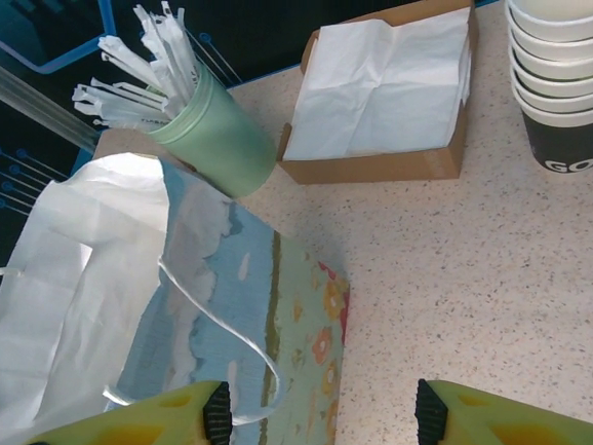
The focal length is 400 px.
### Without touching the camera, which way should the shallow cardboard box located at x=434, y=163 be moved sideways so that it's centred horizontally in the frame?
left

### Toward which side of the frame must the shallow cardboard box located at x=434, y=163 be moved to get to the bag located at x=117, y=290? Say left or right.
left

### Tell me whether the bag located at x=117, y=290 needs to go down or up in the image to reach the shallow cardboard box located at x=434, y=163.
up

